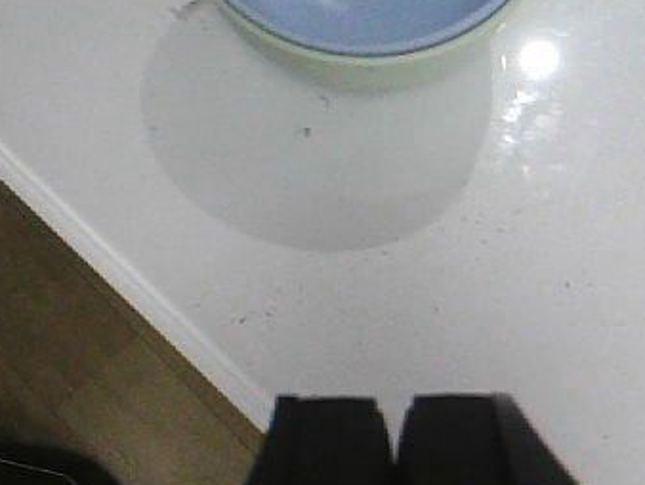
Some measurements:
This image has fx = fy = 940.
The point at x=626, y=474 is farther from the camera than the point at x=537, y=472 by 9 in.
The point at x=428, y=18 is at a depth of 14 in.
The point at x=428, y=298 is at a depth of 14 in.
